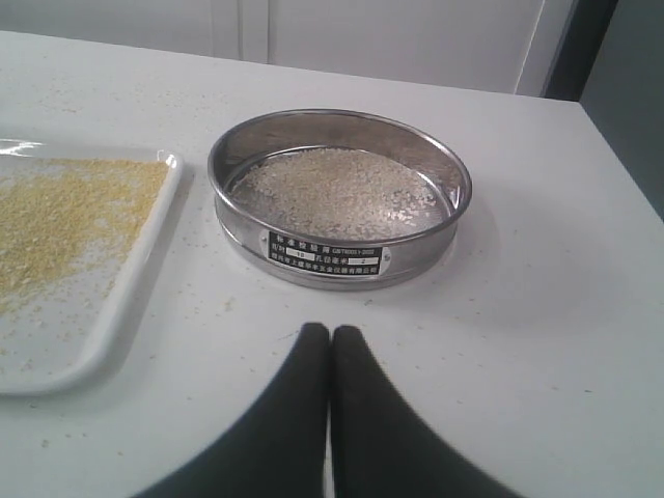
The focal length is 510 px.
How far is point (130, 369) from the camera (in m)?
0.289
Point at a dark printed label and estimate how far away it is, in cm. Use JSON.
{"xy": [342, 261], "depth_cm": 33.2}
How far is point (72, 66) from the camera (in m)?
0.637
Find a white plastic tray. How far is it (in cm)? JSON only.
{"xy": [54, 341], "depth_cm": 29.9}
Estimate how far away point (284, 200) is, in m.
0.428
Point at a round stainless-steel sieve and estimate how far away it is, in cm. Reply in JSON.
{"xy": [319, 261], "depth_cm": 33.4}
